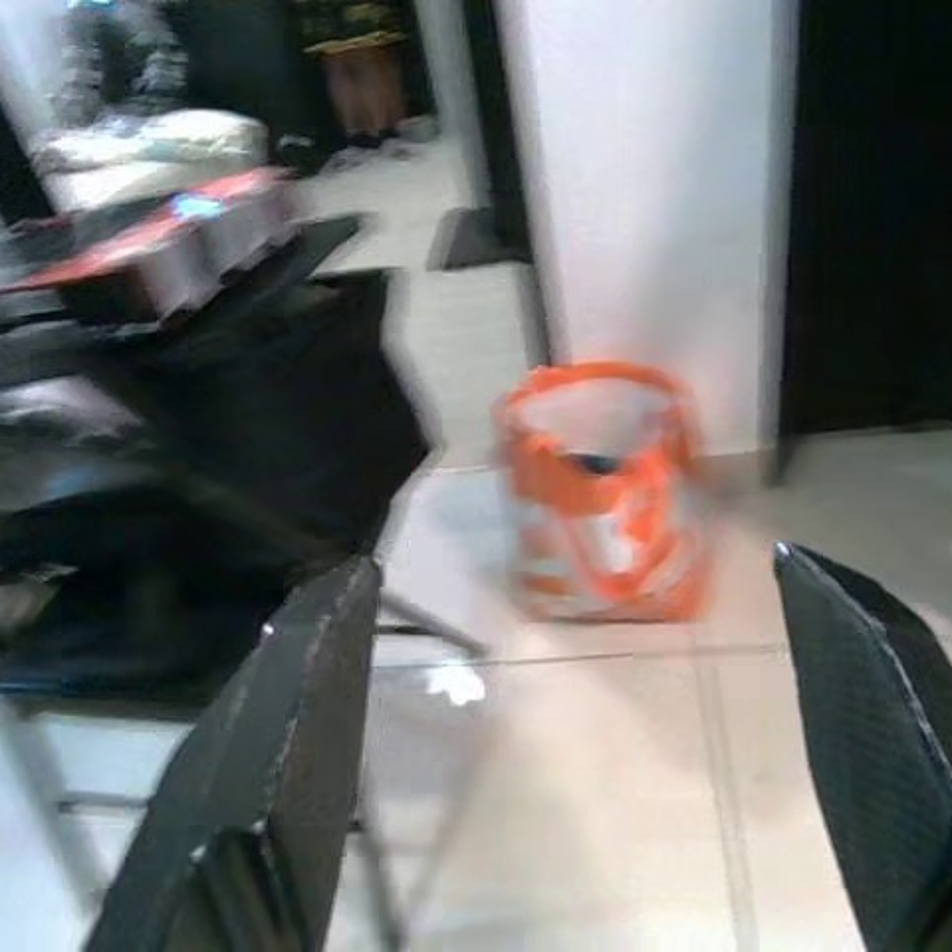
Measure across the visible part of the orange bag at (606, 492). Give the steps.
Physical size ≈ 25.6 cm
Endpoints: (511, 500), (689, 486)
Apparent size = √((689 - 511)² + (500 - 486)²) = 179 px
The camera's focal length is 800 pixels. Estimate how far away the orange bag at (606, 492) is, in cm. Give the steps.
Distance = focal length · physical size / apparent size = 800 · 25.6 / 179 = 114.4 cm
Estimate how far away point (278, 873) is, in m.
0.068
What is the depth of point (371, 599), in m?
0.113
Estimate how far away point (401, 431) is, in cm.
96.9
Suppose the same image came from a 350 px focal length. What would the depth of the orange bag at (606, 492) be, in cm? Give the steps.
Distance = focal length · physical size / apparent size = 350 · 25.6 / 179 = 50.1 cm
